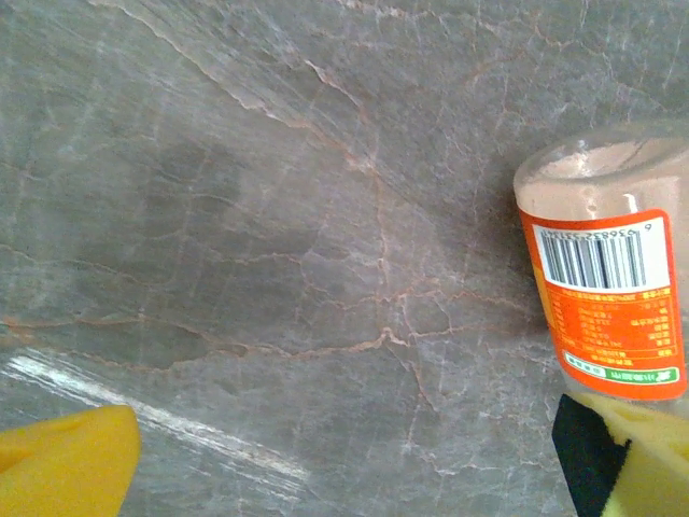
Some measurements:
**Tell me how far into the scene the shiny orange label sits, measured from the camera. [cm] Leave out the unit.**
13.2

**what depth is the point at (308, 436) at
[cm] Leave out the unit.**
16.5

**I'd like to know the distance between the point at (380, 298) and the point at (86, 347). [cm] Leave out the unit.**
10.2

